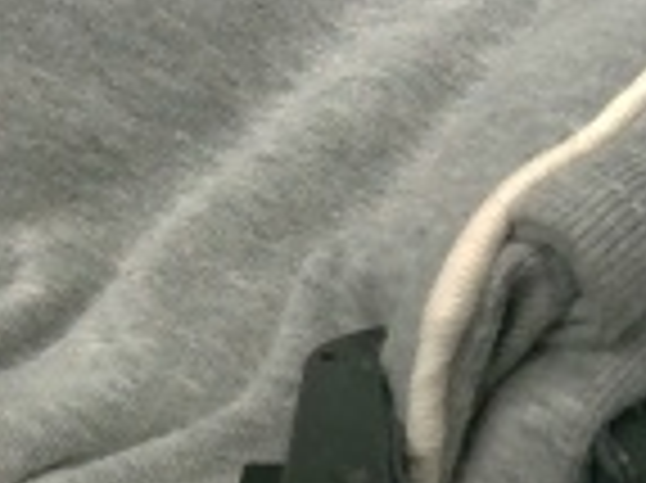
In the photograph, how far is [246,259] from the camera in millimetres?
106

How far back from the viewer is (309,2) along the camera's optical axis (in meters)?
0.118

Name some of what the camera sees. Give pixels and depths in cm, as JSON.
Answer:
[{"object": "garment", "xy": [110, 155], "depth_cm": 12.4}]

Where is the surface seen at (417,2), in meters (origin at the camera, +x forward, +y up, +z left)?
(0.111, 0.026, -0.011)

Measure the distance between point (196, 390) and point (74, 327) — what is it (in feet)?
0.073

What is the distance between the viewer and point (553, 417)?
0.072 m

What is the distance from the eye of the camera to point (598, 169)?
71mm

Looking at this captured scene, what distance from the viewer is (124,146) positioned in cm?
12.4

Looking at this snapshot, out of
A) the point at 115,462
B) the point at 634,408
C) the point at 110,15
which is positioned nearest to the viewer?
the point at 634,408

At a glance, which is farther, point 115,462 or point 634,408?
point 115,462

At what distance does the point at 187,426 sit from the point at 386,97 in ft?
0.132

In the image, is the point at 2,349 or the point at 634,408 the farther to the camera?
the point at 2,349

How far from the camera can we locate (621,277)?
0.232 feet

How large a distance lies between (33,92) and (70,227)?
0.018m

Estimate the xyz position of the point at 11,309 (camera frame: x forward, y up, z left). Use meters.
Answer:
(0.120, -0.008, 0.037)

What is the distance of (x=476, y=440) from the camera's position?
74 mm

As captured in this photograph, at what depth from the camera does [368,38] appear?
0.112 meters

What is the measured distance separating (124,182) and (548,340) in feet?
0.214
